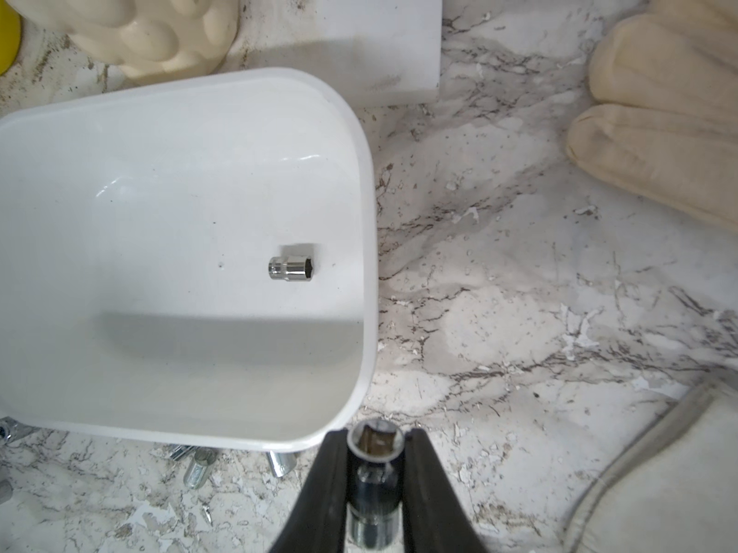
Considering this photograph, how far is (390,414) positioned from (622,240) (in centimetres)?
16.4

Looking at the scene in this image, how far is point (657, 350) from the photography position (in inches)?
6.75

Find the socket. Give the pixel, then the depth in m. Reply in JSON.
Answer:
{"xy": [375, 483], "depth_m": 0.078}

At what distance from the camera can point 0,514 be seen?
271 millimetres

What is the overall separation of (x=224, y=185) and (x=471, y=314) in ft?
0.598

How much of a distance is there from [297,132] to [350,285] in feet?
0.297

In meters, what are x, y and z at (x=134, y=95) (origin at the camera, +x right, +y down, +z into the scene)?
(-0.116, -0.084, 0.153)

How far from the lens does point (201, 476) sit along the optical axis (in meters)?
0.219

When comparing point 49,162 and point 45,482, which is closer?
point 49,162

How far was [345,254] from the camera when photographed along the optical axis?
0.200 meters

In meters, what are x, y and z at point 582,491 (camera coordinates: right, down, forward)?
(0.123, 0.116, 0.181)

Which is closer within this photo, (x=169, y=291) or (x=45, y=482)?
(x=169, y=291)

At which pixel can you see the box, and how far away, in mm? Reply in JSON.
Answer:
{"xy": [115, 214], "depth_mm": 234}

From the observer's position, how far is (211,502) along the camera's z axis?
22.9cm

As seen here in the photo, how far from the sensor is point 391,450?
84mm

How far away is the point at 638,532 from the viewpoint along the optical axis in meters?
0.170

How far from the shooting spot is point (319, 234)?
202 millimetres

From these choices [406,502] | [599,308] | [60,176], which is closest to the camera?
[406,502]

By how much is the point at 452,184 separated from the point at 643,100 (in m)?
0.101
